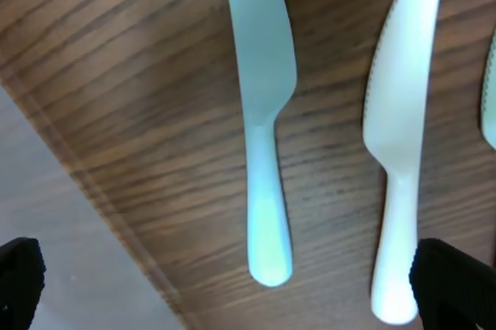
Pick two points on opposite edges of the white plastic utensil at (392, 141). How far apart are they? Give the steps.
Actual size ≈ 2.3 cm
Edge pixels: (364, 139), (420, 143)
Apparent size = √((420 - 364)² + (143 - 139)²) = 56 px
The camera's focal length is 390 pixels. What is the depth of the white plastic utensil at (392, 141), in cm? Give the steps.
Distance = focal length × actual size / apparent size = 390 × 2.3 / 56 = 16.0 cm
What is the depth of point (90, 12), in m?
0.154
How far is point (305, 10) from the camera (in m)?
0.145
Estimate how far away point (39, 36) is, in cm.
16.0
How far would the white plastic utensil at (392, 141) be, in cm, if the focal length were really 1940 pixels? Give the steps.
Distance = focal length × actual size / apparent size = 1940 × 2.3 / 56 = 79.7 cm
